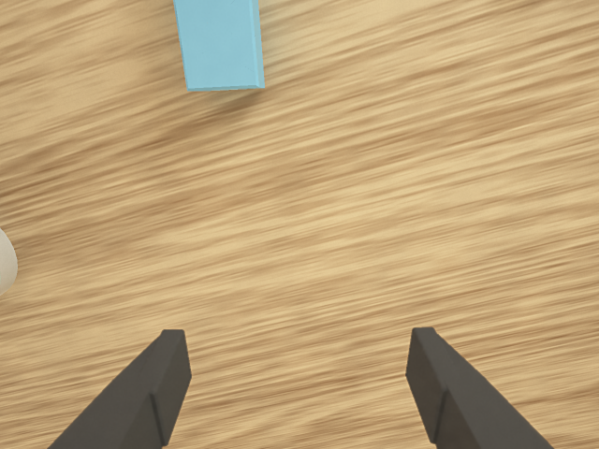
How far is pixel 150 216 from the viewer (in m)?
0.267

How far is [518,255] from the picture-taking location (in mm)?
277

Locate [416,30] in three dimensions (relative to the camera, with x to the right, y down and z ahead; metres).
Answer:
(0.075, -0.124, 0.220)

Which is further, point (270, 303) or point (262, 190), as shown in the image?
point (270, 303)

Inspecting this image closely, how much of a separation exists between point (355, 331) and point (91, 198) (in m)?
0.241

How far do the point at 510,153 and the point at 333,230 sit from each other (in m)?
0.138

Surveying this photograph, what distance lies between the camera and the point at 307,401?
0.335 m

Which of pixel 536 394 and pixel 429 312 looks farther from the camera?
pixel 536 394

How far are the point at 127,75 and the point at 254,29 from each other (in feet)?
0.326

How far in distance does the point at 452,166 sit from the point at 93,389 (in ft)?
1.239

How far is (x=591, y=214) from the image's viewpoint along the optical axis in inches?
10.38

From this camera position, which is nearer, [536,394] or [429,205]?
[429,205]

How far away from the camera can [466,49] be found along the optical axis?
22.4 centimetres

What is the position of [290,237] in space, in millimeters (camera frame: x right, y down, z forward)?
(-7, 10, 273)

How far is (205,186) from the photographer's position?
258mm

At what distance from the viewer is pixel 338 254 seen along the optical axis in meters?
0.278

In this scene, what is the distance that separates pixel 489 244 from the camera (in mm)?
273
